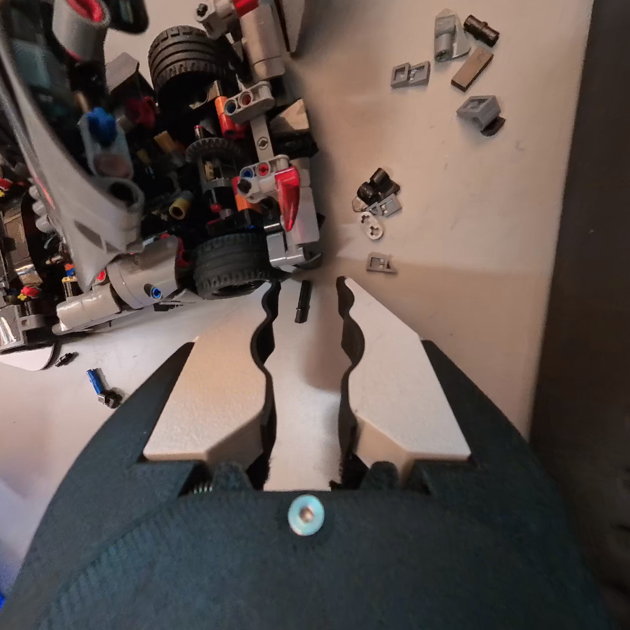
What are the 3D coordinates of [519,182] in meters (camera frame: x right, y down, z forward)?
(0.089, -0.058, 0.129)

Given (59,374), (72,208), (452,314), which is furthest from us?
(59,374)

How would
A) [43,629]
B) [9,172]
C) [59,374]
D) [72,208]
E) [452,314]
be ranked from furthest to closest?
[59,374] → [9,172] → [452,314] → [72,208] → [43,629]

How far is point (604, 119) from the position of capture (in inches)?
4.31

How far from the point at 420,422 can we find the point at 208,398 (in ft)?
0.171

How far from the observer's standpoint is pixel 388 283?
0.149 m

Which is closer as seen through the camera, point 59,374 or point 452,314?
point 452,314

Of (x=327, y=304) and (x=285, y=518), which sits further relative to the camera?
(x=327, y=304)

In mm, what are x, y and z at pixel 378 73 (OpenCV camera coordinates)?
(32, -120, 145)

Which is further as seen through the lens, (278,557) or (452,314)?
(452,314)

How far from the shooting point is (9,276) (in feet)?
0.562

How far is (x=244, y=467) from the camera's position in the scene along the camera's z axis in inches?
2.91

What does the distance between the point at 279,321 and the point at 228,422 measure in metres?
0.104

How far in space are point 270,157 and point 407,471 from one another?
0.125 m

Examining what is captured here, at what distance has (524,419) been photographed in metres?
0.133

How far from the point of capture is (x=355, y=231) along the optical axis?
0.503 ft

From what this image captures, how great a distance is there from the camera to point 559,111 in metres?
0.123

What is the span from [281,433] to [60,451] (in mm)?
209

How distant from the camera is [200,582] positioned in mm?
42

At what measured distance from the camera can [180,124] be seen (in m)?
0.140

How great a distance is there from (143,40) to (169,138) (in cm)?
11.8

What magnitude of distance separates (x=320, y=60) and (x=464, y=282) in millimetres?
138

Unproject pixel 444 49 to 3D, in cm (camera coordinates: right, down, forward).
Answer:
(5.7, -11.7, 12.9)
